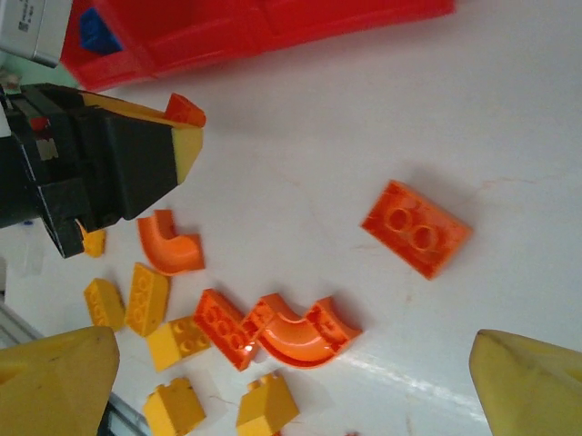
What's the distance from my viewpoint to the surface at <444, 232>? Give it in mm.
178
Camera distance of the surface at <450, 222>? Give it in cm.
17.6
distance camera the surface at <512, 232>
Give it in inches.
7.0
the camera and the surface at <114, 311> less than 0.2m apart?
no
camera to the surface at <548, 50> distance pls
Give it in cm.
17.0
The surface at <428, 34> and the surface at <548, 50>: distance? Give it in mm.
61
